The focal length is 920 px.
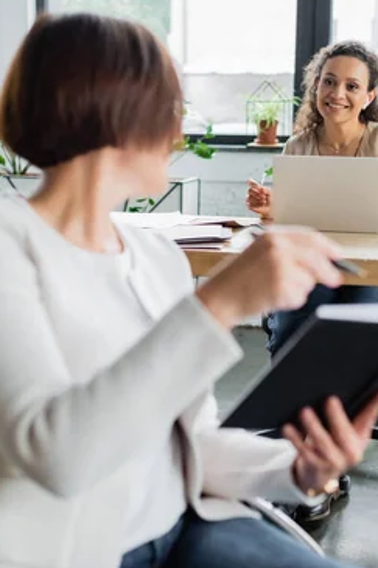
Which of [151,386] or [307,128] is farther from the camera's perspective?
[307,128]

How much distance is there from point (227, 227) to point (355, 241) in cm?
40

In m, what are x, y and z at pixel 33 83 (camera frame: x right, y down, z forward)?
(-0.16, -0.21, 0.95)

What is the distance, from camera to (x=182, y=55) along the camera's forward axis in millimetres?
4638

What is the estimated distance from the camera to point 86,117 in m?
0.95

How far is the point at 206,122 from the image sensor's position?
4.67 metres

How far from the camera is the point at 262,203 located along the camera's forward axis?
2521 millimetres

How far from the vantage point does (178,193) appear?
412 cm

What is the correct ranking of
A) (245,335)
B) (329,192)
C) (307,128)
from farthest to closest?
(245,335)
(307,128)
(329,192)

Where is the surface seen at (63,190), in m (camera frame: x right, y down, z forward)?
(-0.14, -0.10, 1.02)

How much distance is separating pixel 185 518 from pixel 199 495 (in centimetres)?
3

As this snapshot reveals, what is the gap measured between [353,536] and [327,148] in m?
1.21

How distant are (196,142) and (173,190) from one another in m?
0.44

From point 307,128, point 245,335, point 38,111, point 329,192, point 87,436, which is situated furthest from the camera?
point 245,335

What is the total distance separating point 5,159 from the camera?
4.31 meters

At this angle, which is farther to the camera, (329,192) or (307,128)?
(307,128)

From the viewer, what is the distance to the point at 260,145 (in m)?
4.39

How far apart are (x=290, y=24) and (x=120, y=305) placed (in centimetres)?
374

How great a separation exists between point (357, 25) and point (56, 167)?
3.70m

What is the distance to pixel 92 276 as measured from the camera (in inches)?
39.4

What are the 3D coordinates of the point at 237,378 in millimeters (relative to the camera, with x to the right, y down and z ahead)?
(194, 381, 3700)

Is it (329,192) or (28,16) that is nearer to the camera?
(329,192)

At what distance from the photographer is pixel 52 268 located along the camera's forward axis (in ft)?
3.09
